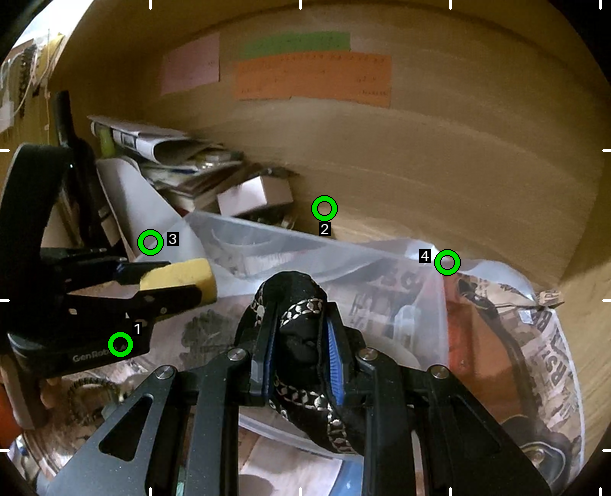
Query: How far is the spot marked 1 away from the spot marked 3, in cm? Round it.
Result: Roughly 21 centimetres.
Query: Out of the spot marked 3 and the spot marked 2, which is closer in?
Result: The spot marked 3.
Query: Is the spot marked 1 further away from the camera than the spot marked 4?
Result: Nope.
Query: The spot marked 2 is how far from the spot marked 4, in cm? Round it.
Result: Roughly 18 centimetres.
